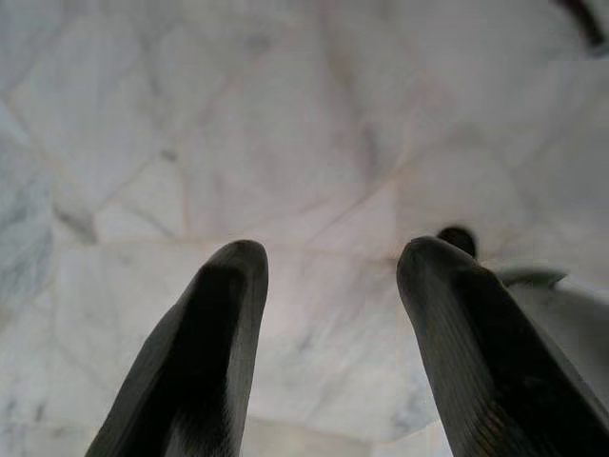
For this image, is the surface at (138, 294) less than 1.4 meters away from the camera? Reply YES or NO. YES
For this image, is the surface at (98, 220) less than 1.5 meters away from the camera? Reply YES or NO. YES
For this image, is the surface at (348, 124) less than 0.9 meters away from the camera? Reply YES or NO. YES
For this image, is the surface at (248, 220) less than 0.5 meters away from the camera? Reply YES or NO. NO
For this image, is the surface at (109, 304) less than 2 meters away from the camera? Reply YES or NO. YES
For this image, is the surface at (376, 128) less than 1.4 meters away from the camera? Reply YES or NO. YES
